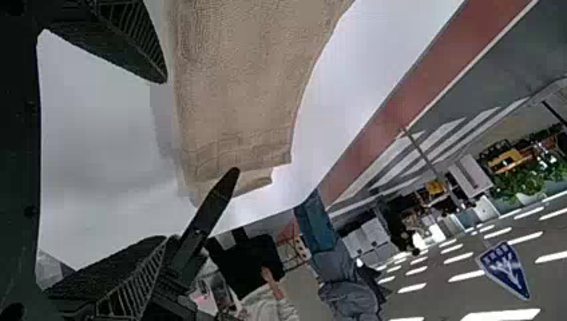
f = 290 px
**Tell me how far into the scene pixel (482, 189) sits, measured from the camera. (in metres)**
roughly 6.53 meters

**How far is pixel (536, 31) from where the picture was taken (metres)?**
roughly 2.77 meters

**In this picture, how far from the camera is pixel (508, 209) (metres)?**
roughly 10.66 meters

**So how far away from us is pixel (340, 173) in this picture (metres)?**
roughly 4.02 meters

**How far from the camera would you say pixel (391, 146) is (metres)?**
roughly 3.97 meters

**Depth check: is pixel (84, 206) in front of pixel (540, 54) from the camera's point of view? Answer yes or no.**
yes

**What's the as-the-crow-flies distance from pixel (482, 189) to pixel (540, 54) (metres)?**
roughly 3.95 meters

